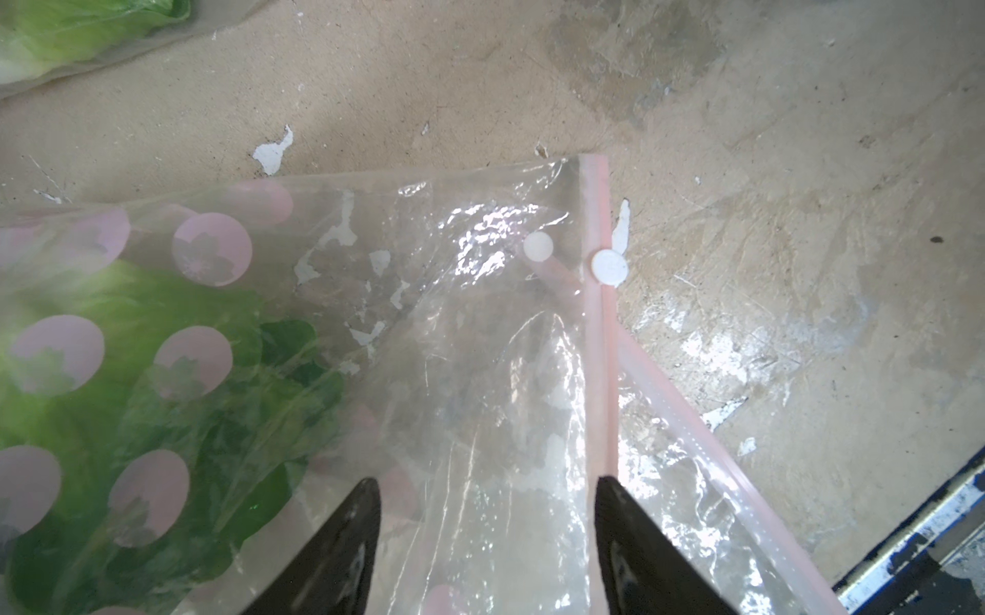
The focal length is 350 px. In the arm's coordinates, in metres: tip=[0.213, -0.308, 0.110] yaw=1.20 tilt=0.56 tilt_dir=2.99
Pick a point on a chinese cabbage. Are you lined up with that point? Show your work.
Chinese cabbage: pixel (133, 384)
Spot straight below the gripper: (515, 413)
Error right in the image ≈ -0.126 m
Error up in the image ≈ 0.027 m
Image right, in the arm's axes = (cos(yaw), sin(yaw)) = (cos(1.20), sin(1.20)) = (0.362, 0.932)
Image up, in the arm's axes = (-sin(yaw), cos(yaw)) = (-0.932, 0.362)
Move = error right × image right + error up × image up = -0.126 × (0.362, 0.932) + 0.027 × (-0.932, 0.362) = (-0.071, -0.108) m
New position = tip + move = (0.213, -0.308) + (-0.071, -0.108) = (0.142, -0.416) m
Length of the move = √((-0.071)² + (-0.108)²) = 0.129 m
Lined up (within 0.02 m)? 0.129 ≥ 0.02, so no
